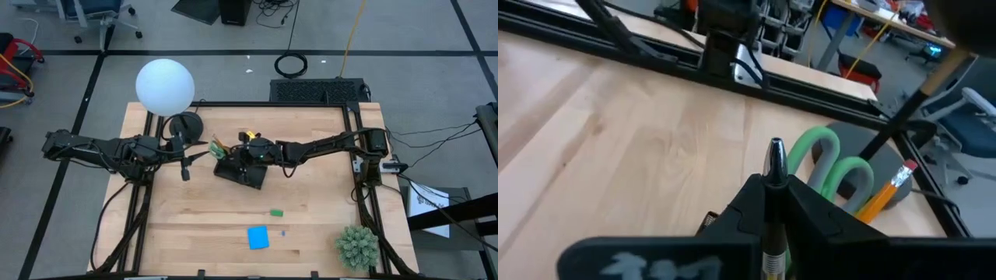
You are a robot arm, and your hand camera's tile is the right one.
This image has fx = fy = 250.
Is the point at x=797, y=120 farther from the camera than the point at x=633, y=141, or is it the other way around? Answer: The point at x=797, y=120
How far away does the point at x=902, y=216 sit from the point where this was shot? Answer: 35 cm
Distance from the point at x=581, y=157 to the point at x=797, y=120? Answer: 32 cm
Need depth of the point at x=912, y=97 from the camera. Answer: 31 cm
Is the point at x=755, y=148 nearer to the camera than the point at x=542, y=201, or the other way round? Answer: The point at x=542, y=201
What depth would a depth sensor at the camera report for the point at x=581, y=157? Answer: 27 cm
